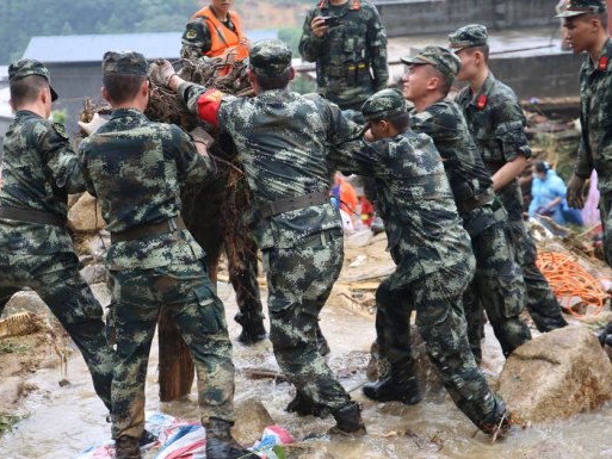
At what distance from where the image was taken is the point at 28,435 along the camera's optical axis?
6185mm

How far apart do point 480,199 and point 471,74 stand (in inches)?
38.8

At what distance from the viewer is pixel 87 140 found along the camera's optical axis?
517cm

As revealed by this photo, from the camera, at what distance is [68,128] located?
2185 centimetres

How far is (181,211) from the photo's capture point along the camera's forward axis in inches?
247

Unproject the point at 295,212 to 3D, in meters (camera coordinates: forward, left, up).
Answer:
(5.40, 0.06, 0.09)

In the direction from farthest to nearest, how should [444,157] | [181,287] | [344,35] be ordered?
[344,35] → [444,157] → [181,287]

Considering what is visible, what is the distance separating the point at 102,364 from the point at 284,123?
1.72 meters

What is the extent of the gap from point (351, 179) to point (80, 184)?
37.3 feet

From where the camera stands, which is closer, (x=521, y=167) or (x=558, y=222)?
(x=521, y=167)

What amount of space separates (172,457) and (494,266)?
2328mm

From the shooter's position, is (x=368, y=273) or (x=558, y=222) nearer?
(x=368, y=273)

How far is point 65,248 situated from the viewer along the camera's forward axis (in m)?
5.73

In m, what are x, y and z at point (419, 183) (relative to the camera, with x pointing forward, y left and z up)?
(5.60, -0.64, 0.26)

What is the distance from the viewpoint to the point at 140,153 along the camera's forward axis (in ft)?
16.7

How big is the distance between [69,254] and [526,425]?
2.81 m

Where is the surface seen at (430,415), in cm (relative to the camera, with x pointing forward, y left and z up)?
(613, -77, -115)

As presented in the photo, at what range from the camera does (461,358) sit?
18.3 feet

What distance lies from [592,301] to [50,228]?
15.2 feet

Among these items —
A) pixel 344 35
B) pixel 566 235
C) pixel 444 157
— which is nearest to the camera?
pixel 444 157

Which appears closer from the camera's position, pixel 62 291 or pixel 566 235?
pixel 62 291

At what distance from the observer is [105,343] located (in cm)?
573

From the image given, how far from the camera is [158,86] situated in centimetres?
588
